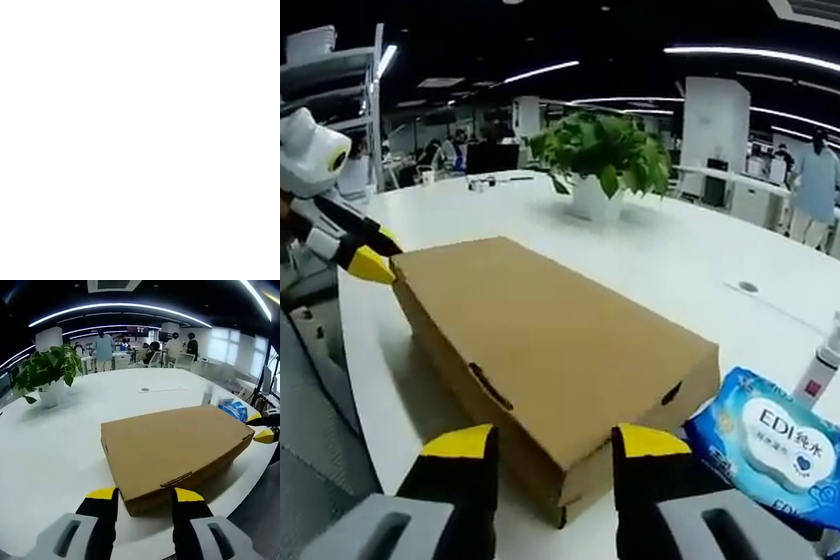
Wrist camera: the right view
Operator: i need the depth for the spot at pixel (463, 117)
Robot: 562.1 cm.
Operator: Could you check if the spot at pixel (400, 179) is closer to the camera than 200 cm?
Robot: No.
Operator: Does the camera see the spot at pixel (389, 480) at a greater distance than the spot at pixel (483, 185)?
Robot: No.
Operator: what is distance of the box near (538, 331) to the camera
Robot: 18.8 cm.
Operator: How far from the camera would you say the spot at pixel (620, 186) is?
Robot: 69.6 cm.
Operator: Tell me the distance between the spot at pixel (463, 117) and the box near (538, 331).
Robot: 681.5 cm.
